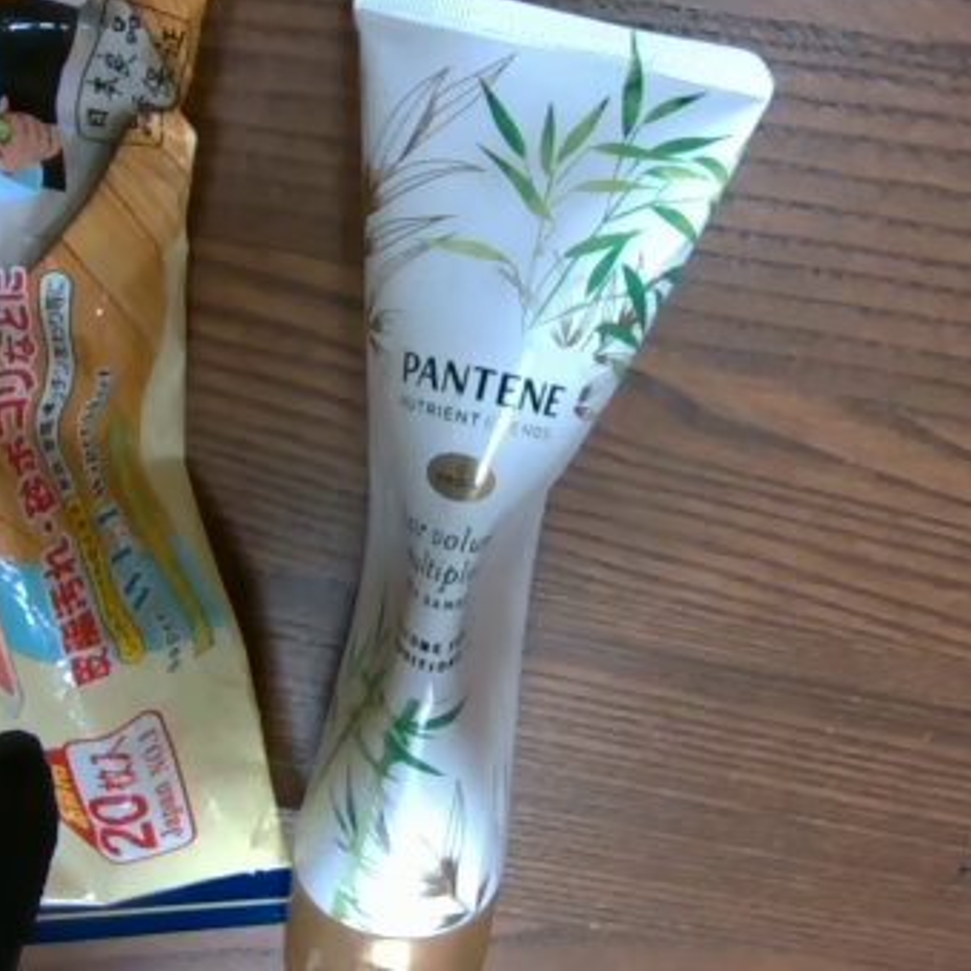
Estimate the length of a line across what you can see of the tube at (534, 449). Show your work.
Real size ≈ 17.8 cm
Opposite edges: (503, 870), (566, 16)
Size in pixels = sqrt((566 - 503)^2 + (870 - 16)^2) = 856 px
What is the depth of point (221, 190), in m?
0.19
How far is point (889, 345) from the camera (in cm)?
21.6
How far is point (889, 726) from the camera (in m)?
0.25
